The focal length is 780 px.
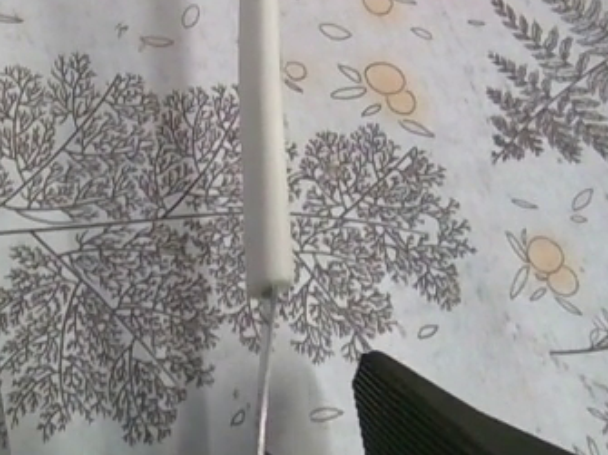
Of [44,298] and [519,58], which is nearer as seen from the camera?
[44,298]

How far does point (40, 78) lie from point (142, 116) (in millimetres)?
25

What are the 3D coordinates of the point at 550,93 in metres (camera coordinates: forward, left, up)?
(0.228, -0.066, 0.036)

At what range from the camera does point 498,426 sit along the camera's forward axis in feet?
0.35

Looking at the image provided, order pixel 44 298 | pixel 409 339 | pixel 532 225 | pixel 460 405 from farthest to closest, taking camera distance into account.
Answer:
pixel 532 225 → pixel 409 339 → pixel 44 298 → pixel 460 405

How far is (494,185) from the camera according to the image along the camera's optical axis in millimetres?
209

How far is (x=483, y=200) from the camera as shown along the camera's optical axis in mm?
206

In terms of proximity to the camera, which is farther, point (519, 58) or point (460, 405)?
point (519, 58)

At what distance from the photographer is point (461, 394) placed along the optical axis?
0.598ft

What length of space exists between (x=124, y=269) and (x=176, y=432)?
36 millimetres

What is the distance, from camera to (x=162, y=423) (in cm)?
15.5

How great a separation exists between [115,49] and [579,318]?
0.13 metres

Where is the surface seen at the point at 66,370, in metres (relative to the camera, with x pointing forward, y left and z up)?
(0.152, 0.048, -0.029)

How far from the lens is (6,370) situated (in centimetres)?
14.7

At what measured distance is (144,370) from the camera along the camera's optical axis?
0.16 meters

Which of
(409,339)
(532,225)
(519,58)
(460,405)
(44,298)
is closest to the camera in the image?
(460,405)

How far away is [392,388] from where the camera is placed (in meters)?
0.12

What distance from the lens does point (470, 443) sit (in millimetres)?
100

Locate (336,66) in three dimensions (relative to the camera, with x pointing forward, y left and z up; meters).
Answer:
(0.206, -0.008, 0.041)

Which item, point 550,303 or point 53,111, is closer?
point 53,111

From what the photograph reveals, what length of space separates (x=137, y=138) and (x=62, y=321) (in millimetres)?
47

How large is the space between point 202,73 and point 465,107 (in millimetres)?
71

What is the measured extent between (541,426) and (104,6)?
0.14 m
